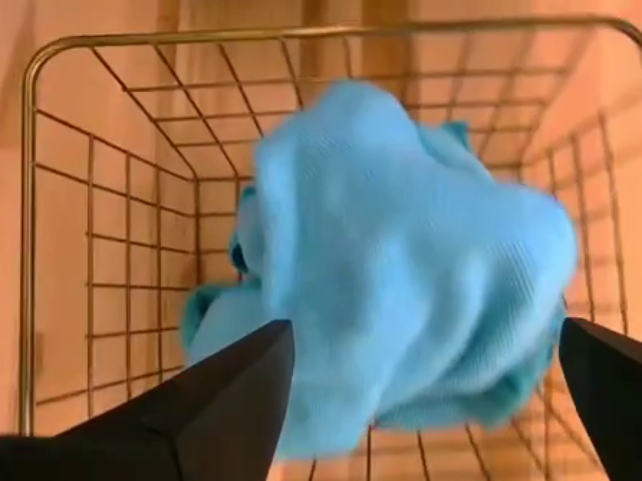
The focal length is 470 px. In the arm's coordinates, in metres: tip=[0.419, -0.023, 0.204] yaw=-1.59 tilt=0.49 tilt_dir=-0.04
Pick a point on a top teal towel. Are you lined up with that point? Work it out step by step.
Top teal towel: at (402, 259)
Going straight down, the gripper lands at: (417, 331)
Gap right in the picture ≈ -0.005 m
Gap up in the picture ≈ 0.025 m
Picture right, in the arm's axes = (cos(yaw), sin(yaw)) = (cos(-1.59), sin(-1.59)) = (-0.019, -1.000)
Picture up, in the arm's axes = (-sin(yaw), cos(yaw)) = (1.000, -0.019)
Move = gap right × picture right + gap up × picture up = -0.005 × (-0.019, -1.000) + 0.025 × (1.000, -0.019) = (0.025, 0.005) m
Goal = tip + move = (0.419, -0.023) + (0.025, 0.005) = (0.444, -0.018) m
Length of the move = √(0.025² + 0.005²) = 0.025 m
Lined up (within 0.02 m)? 0.025 ≥ 0.02, so no
